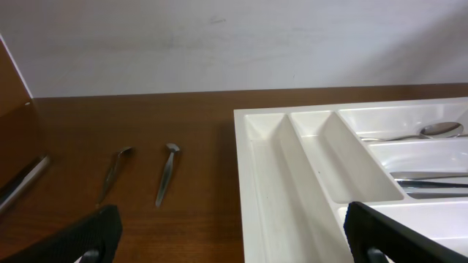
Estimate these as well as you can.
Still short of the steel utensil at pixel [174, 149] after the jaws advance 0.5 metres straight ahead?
no
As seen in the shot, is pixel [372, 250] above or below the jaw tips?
below
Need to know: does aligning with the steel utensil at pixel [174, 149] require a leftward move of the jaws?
yes
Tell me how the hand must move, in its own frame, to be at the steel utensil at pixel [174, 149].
left 0.104 metres, then down 0.135 metres, then forward 0.283 metres
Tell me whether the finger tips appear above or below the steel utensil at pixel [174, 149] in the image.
below
